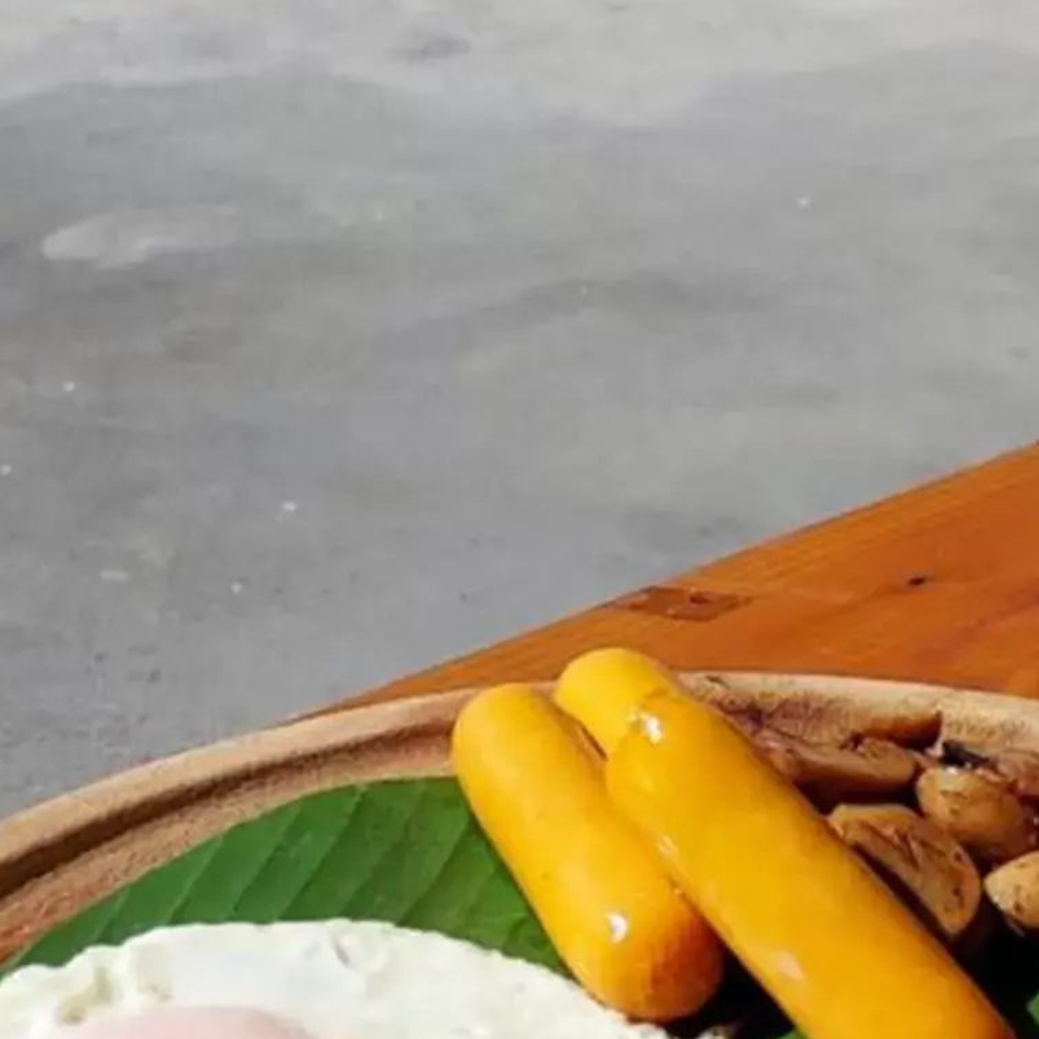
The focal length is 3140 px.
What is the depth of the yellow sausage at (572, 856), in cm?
48.2
